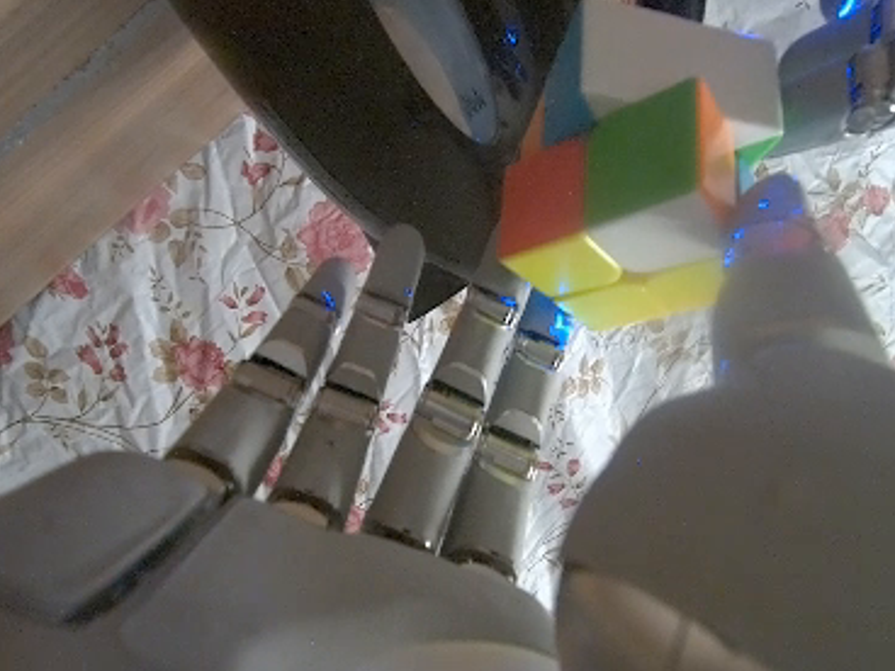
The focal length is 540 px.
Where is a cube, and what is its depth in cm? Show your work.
Location: (662, 156)
Endpoints: (587, 177), (735, 177)
Size in the image = 735 - 587 = 148 px
Physical size ~ 3.0 cm
Depth = focal length * physical size / size in the image = 540 * 3.0 / 148 = 10.9 cm
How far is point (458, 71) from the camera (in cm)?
19.4
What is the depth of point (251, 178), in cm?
54.7
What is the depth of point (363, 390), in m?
0.137
